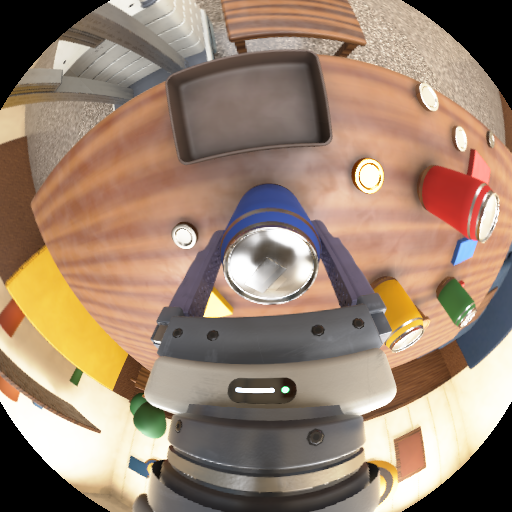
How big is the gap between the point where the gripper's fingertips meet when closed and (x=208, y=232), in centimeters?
8.2

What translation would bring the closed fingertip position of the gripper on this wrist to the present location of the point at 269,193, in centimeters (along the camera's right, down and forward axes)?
(-0.2, -2.3, -4.4)

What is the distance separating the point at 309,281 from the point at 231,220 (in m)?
0.060

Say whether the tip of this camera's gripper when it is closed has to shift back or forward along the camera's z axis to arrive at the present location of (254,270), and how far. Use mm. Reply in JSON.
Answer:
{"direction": "back", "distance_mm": 64}

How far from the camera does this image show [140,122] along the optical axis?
5.24 inches

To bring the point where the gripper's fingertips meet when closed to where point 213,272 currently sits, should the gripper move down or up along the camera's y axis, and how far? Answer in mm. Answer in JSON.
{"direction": "down", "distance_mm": 34}

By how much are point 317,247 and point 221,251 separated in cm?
5.7

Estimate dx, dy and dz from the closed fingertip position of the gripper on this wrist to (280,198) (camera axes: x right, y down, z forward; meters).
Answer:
(0.005, -0.016, -0.055)

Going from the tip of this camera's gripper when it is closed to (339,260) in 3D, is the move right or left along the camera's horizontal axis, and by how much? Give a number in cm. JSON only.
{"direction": "right", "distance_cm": 3.9}

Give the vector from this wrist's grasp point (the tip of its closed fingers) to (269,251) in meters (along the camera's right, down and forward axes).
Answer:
(-0.004, 0.020, -0.071)

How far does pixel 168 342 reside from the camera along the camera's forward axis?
0.185 ft

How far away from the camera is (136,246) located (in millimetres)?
227

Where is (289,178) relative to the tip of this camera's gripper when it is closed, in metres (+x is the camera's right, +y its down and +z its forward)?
(0.023, -0.058, 0.004)

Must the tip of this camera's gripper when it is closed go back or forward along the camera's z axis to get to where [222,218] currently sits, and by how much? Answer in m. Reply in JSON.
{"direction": "forward", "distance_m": 0.032}

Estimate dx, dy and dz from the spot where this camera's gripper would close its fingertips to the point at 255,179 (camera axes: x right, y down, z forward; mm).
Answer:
(-12, -57, 7)

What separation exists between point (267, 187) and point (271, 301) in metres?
0.092

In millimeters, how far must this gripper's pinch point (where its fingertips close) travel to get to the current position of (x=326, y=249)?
66

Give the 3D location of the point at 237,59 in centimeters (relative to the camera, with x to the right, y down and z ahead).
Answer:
(-1.6, -17.3, 8.6)

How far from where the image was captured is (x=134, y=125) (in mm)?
134

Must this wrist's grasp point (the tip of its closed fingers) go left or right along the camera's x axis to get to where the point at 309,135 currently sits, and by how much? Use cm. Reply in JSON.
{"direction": "right", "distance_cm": 4.1}
